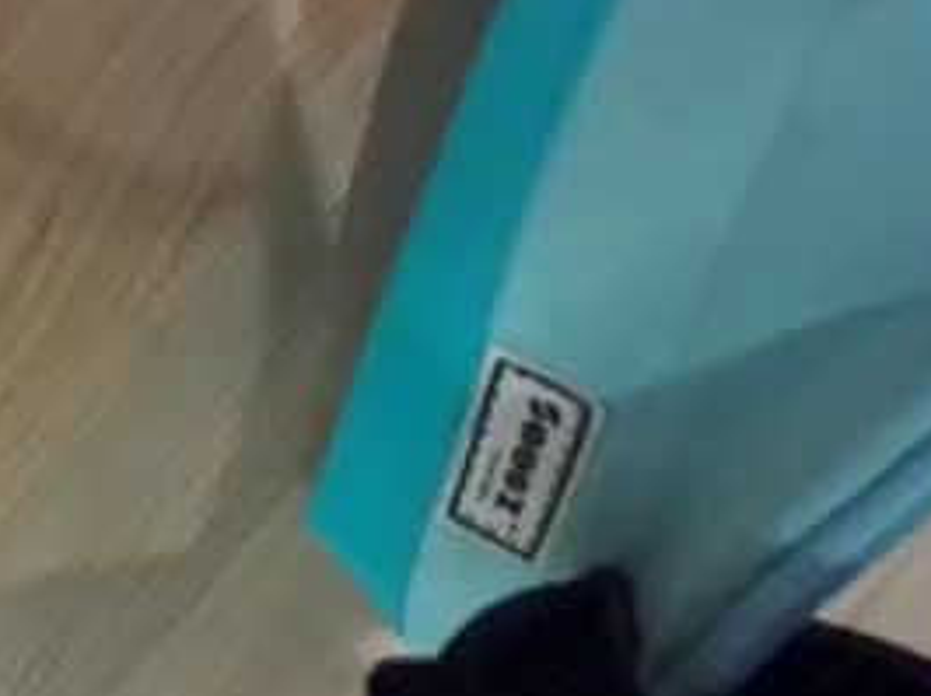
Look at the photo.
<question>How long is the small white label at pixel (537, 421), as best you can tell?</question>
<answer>27mm</answer>
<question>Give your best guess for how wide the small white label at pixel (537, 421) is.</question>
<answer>17mm</answer>
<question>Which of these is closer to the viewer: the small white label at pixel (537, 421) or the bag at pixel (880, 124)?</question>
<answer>the bag</answer>
